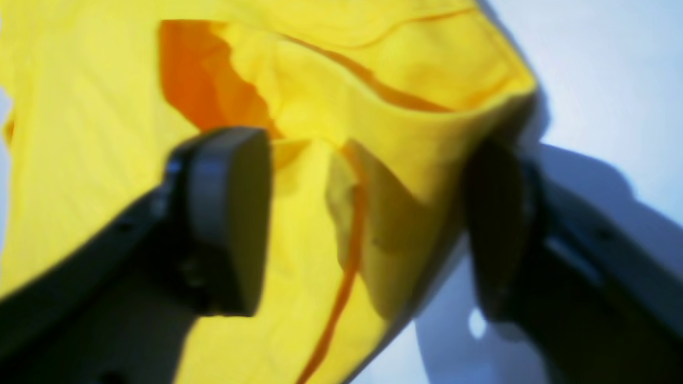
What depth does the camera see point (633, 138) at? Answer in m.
Estimated at 0.09 m.
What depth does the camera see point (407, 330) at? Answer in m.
Estimated at 0.13 m.
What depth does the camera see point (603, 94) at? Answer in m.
Estimated at 0.09 m.
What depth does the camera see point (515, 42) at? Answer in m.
Estimated at 0.10 m.
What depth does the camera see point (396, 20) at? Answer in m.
Estimated at 0.11 m.
